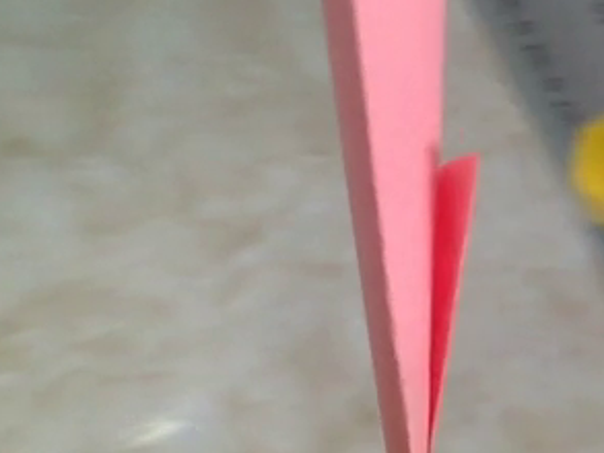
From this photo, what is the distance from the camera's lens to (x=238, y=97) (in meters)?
0.453

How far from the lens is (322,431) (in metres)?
0.405

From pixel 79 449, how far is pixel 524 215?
0.350 meters

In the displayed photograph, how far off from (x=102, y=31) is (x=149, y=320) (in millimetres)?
141

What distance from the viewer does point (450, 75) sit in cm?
57.6

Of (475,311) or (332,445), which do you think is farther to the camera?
(475,311)

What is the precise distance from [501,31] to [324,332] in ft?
1.224

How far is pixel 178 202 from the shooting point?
40.7 centimetres

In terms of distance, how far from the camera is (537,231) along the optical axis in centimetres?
56.7

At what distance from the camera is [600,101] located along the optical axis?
677 millimetres

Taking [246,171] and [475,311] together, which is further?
[475,311]

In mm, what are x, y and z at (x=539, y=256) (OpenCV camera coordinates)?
(167, 21, 558)

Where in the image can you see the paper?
(386, 42)

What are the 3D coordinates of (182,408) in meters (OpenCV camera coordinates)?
(-0.052, 0.081, 0.368)

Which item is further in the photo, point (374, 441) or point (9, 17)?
point (374, 441)

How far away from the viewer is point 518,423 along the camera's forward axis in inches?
19.11

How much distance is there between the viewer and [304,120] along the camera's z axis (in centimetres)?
47.7

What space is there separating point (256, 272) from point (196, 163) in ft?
0.206
